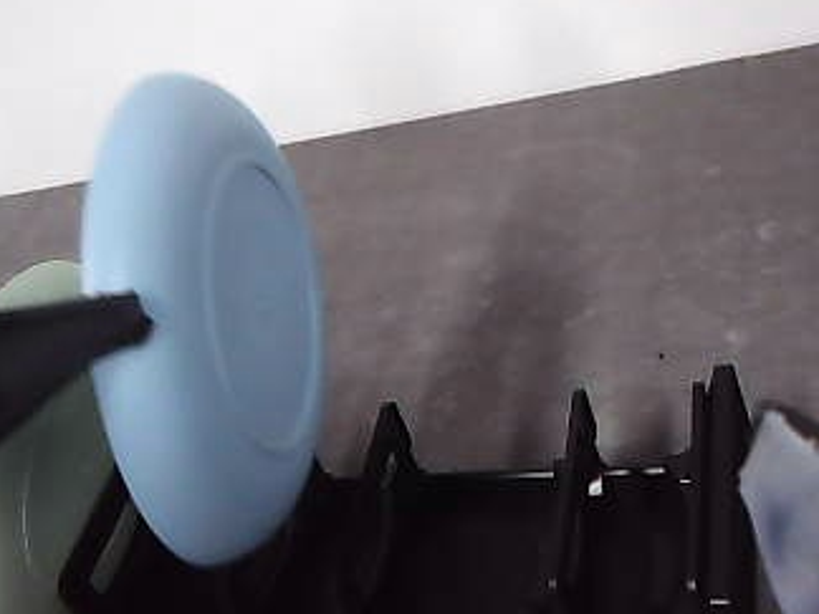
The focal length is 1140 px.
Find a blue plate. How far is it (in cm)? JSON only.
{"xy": [193, 210], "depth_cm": 41.8}
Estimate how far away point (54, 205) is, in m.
1.028
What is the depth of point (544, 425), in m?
0.608
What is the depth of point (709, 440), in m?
0.466
